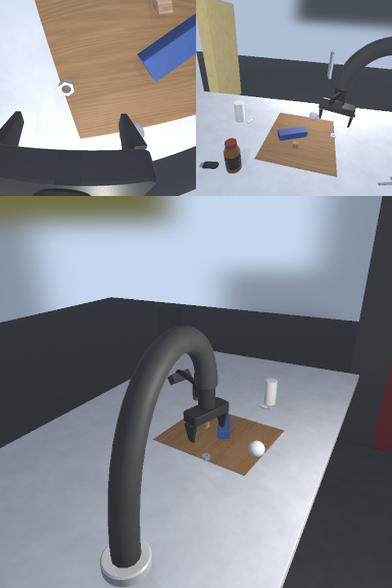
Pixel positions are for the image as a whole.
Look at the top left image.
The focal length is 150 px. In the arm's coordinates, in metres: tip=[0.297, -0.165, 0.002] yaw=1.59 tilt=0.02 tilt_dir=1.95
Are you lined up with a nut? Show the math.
Nut: at (65, 90)
Where the gripper would land: (72, 86)
Gap right in the image ~ -0.009 m
Gap up in the image ~ -0.011 m
Image right, in the arm's axes = (cos(yaw), sin(yaw)) = (cos(1.59), sin(1.59)) = (-0.019, 1.000)
Image up, in the arm's axes = (-sin(yaw), cos(yaw)) = (-1.000, -0.019)
Move = gap right * image right + gap up * image up = -0.009 * (-0.019, 1.000) + (-0.011) * (-1.000, -0.019) = (0.011, -0.009) m
Goal = tip + move = (0.297, -0.165) + (0.011, -0.009) = (0.308, -0.174) m
Length of the move = sqrt(0.011**2 + (-0.009)**2) = 0.014 m
Lined up (within 0.02 m)? 0.014 < 0.02, so yes
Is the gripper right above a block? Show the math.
Block: at (177, 46)
Where the gripper would land: (72, 86)
Gap right in the image ~ 0.122 m
Gap up in the image ~ 0.069 m
Image right, in the arm's axes = (cos(yaw), sin(yaw)) = (cos(1.59), sin(1.59)) = (-0.019, 1.000)
Image up, in the arm's axes = (-sin(yaw), cos(yaw)) = (-1.000, -0.019)
Move = gap right * image right + gap up * image up = 0.122 * (-0.019, 1.000) + 0.069 * (-1.000, -0.019) = (-0.071, 0.121) m
Goal = tip + move = (0.297, -0.165) + (-0.071, 0.121) = (0.226, -0.044) m
Length of the move = sqrt((-0.071)**2 + 0.121**2) = 0.140 m
Lined up (within 0.02 m)? 0.140 >= 0.02, so no
